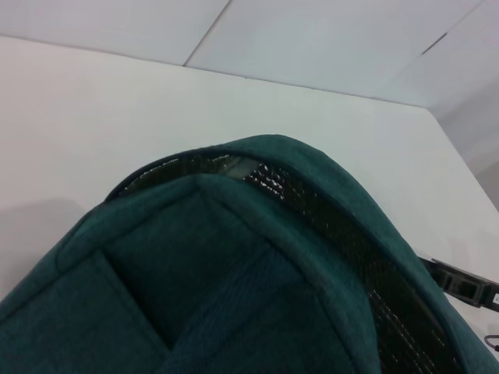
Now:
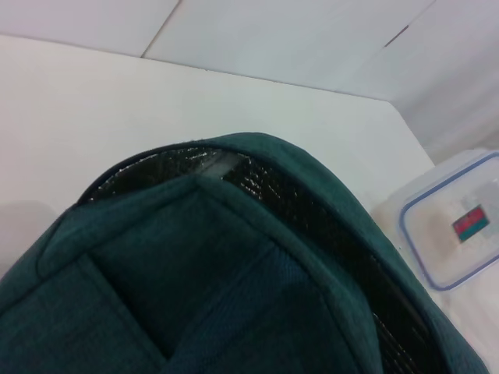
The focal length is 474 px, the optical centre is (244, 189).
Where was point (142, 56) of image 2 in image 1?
[184, 65]
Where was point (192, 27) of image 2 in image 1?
[232, 37]
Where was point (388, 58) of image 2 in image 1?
[426, 66]
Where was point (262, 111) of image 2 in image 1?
[298, 118]
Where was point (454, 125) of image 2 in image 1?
[493, 132]
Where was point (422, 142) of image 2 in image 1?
[460, 150]
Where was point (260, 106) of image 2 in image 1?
[296, 113]
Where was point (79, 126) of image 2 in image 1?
[126, 132]
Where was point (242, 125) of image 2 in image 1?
[278, 131]
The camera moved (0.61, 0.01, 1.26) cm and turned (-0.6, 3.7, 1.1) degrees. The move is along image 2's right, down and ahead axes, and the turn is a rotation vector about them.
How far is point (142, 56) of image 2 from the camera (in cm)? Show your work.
In image 1: (184, 65)
Lens distortion: small
Corrected for the turn = (184, 65) rotated by (0.6, -3.7, -1.1) degrees = (150, 60)
Shift in x = 150 - 142 = 8 px, too small to triangulate
Depth ≈ 50.3 cm
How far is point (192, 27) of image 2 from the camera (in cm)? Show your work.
In image 1: (232, 37)
Lens distortion: small
Corrected for the turn = (232, 37) rotated by (0.6, -3.7, -1.1) degrees = (198, 31)
Shift in x = 198 - 192 = 6 px, too small to triangulate
Depth ≈ 49.4 cm
